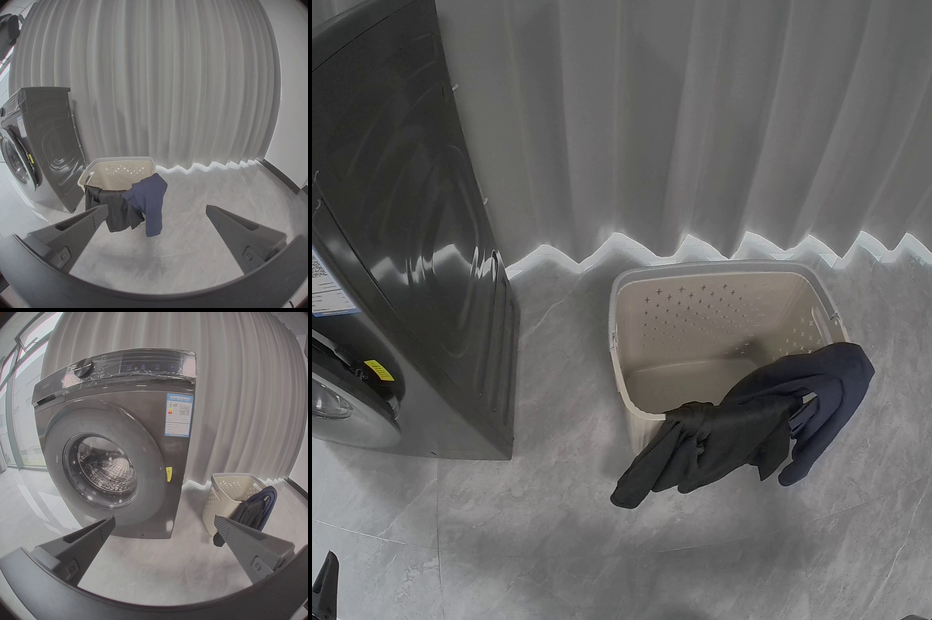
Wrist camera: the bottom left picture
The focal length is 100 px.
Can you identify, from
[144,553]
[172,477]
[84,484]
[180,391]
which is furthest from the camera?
[144,553]

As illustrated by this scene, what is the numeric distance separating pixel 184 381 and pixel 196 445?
780 mm

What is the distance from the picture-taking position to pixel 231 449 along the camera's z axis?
2.671ft

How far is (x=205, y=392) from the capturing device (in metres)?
0.698

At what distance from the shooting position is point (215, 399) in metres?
0.674

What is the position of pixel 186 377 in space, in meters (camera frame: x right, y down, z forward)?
(0.074, -0.213, 0.198)

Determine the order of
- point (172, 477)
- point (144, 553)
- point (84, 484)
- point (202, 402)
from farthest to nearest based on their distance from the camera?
point (202, 402) → point (144, 553) → point (84, 484) → point (172, 477)

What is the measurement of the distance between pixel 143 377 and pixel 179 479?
31.4 centimetres

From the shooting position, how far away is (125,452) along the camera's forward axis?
0.299 m

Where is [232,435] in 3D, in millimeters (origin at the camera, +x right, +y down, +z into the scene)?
(701, -276, 768)

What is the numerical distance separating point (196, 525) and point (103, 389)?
872mm

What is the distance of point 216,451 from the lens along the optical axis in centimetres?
84.4

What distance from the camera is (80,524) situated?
0.566 metres

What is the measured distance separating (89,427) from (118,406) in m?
0.113

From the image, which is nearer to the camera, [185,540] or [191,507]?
[185,540]

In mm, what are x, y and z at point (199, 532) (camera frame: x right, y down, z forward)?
(301, 453, 594)

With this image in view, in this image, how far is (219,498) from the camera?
1.555 feet

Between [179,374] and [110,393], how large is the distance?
182 millimetres

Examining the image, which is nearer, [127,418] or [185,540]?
[127,418]

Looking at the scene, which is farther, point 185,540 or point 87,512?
point 185,540

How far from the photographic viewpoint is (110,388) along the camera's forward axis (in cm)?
22.3

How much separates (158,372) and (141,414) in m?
0.115

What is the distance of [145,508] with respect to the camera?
14.84 inches
